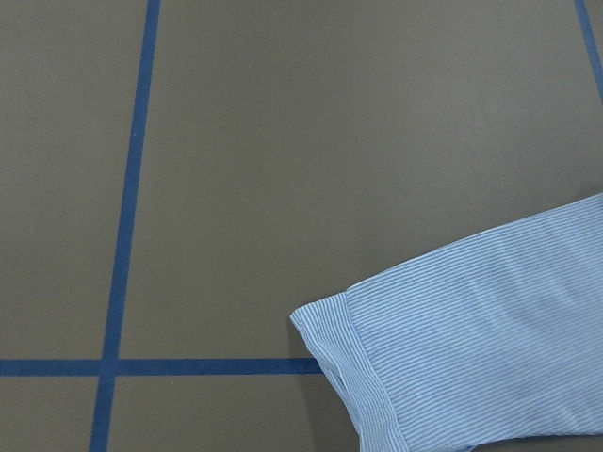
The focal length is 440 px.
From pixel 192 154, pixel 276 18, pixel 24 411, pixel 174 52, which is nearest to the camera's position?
pixel 24 411

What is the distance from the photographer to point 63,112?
319mm

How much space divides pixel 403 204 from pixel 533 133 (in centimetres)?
13.8

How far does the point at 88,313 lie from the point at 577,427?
1.090 ft

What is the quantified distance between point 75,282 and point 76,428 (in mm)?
88

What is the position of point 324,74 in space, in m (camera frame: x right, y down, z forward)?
(0.019, -0.126, 0.358)

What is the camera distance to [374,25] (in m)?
0.38

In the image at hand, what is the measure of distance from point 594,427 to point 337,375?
18.4cm

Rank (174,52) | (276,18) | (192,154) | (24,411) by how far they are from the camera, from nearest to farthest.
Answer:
(24,411)
(192,154)
(174,52)
(276,18)

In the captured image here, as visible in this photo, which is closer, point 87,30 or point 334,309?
point 334,309

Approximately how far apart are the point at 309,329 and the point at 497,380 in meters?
0.13

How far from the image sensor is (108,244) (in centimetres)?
29.4

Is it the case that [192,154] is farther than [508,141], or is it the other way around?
[508,141]

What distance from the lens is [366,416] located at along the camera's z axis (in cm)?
25.9

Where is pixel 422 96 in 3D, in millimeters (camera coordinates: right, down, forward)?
(100, -110, 364)

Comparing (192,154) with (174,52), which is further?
(174,52)

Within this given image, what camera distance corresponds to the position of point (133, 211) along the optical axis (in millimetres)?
303

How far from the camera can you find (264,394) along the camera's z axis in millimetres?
278

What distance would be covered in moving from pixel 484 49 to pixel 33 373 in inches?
16.82

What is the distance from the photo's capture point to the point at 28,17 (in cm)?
33.9

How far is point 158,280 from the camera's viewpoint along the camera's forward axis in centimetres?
29.1

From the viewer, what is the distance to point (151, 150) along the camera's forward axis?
12.55 inches

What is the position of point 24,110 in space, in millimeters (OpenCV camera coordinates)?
(-200, -85, 315)
